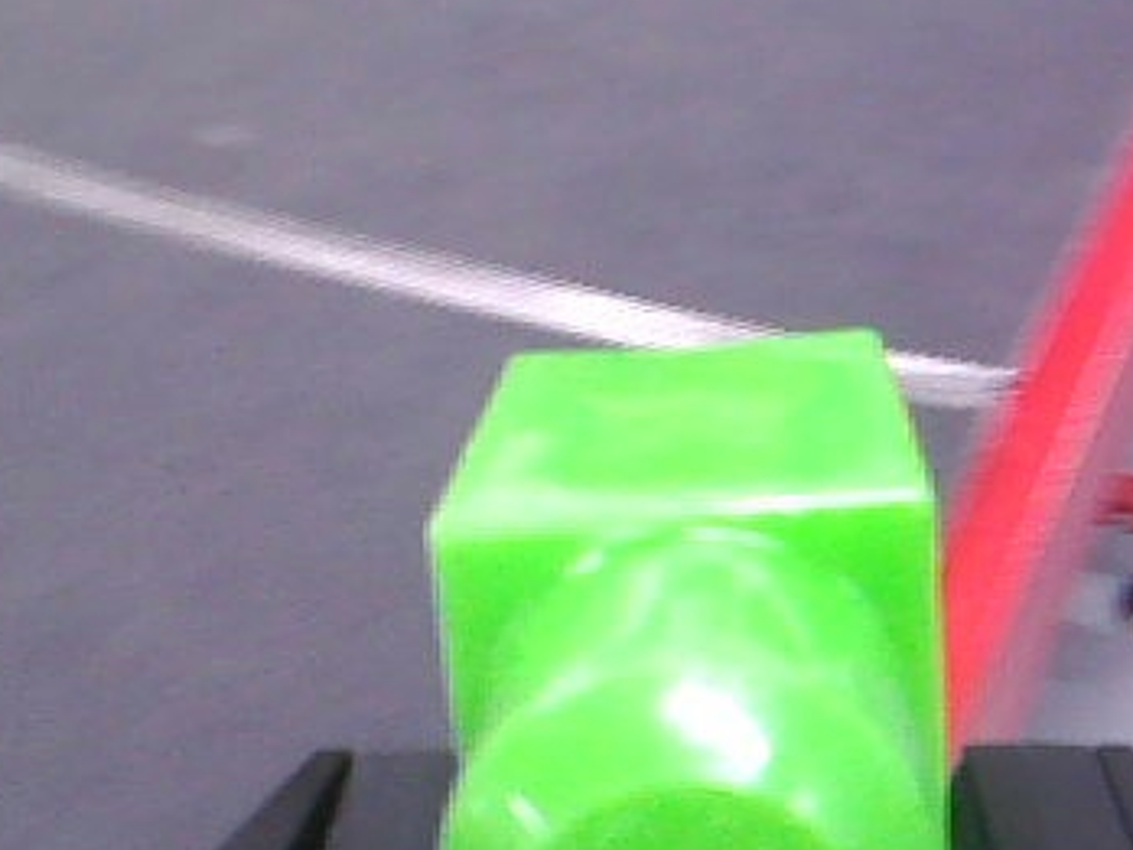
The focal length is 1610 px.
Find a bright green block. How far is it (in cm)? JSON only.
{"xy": [685, 542], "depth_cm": 10.4}
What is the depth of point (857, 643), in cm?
10.3
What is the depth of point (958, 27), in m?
0.88
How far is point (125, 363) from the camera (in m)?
0.72
